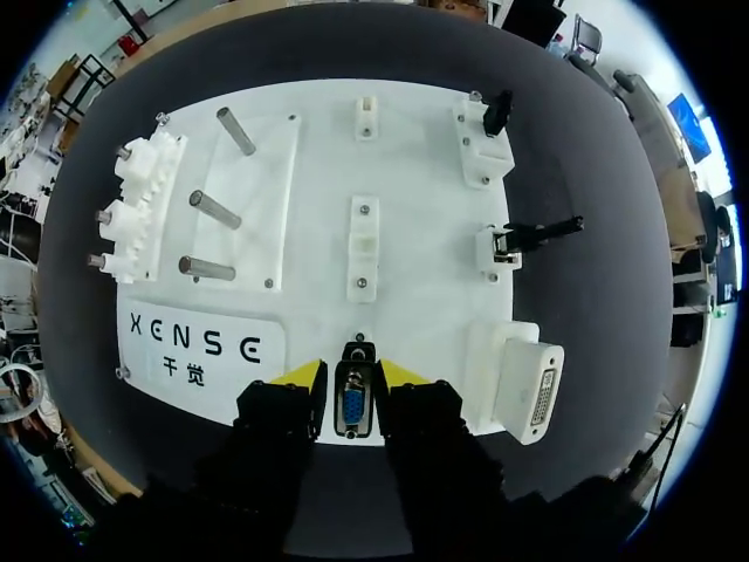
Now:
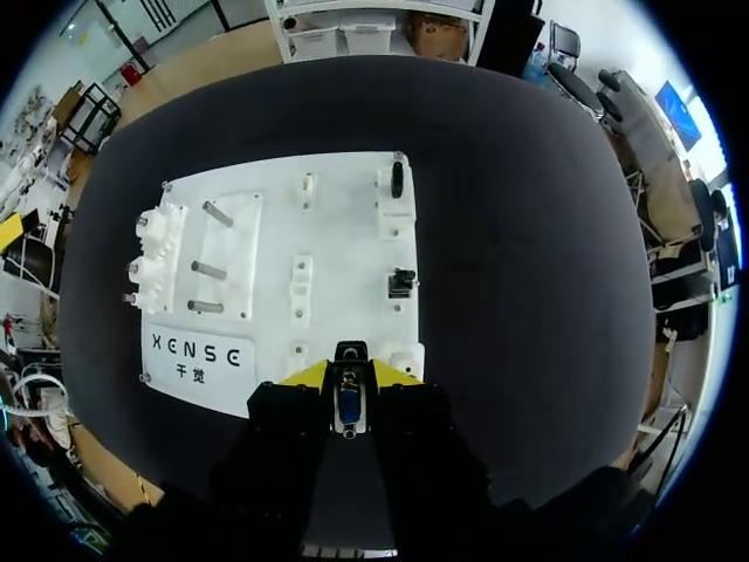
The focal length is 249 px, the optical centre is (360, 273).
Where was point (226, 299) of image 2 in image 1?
[241, 258]
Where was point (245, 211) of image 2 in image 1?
[274, 136]
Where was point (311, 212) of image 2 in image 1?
[374, 142]
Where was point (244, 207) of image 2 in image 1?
[272, 131]
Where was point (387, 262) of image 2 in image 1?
[478, 218]
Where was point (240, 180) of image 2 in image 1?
[266, 103]
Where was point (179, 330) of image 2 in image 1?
[167, 307]
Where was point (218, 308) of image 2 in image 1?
[227, 272]
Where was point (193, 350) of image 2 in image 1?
[187, 337]
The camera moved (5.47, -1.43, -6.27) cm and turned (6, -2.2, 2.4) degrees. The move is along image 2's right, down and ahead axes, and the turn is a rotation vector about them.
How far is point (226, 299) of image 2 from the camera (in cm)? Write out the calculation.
Same point in image 1: (241, 258)
Lens distortion: too large to triangulate
Estimated depth ≈ 19.5 cm
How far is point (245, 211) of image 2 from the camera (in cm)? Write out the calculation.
Same point in image 1: (274, 136)
Lens distortion: too large to triangulate
Estimated depth ≈ 21.0 cm
